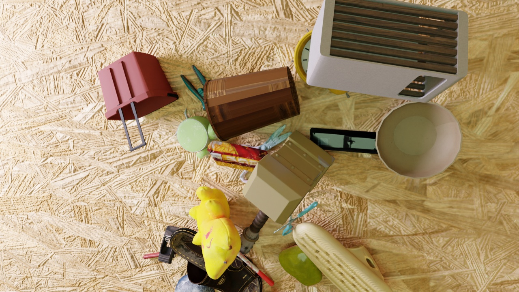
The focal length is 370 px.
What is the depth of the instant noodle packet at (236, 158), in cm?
80.4
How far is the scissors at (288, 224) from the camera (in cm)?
81.9
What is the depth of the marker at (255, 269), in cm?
89.5
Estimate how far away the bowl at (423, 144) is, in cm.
72.3
